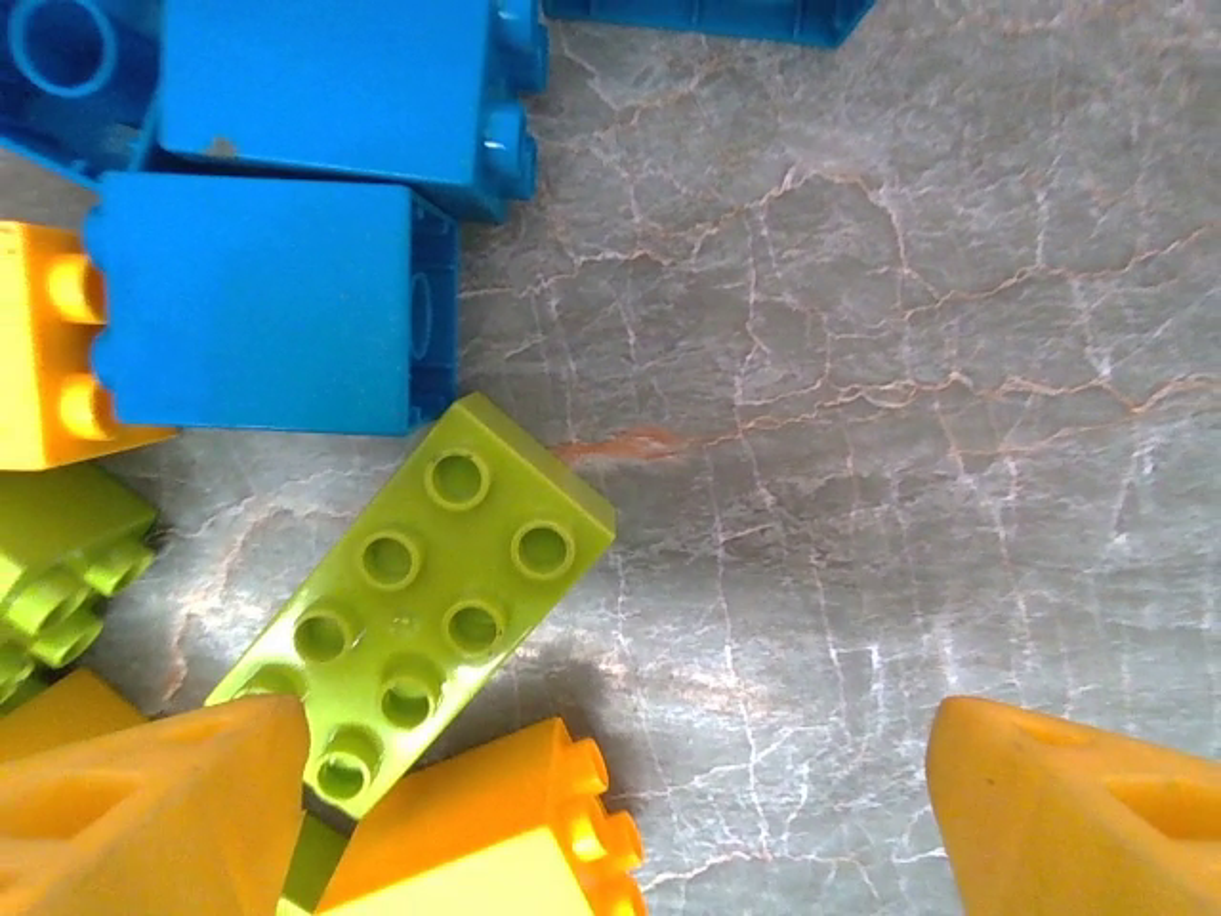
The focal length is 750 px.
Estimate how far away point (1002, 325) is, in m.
0.127
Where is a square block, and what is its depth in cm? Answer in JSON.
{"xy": [79, 58], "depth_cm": 10.1}
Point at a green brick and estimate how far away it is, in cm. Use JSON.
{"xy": [485, 529], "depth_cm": 11.0}
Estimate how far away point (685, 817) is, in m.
0.141
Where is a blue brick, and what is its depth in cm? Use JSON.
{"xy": [277, 304], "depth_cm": 9.4}
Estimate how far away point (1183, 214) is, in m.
0.124
